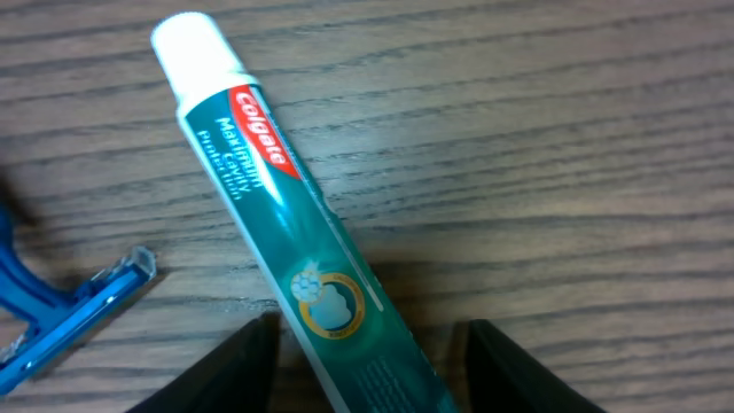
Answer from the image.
I want to know the distance between the gripper fingertips and the teal toothpaste tube located at column 375, row 373. Give it in centimetres. Format: JSON
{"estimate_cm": 1.1}

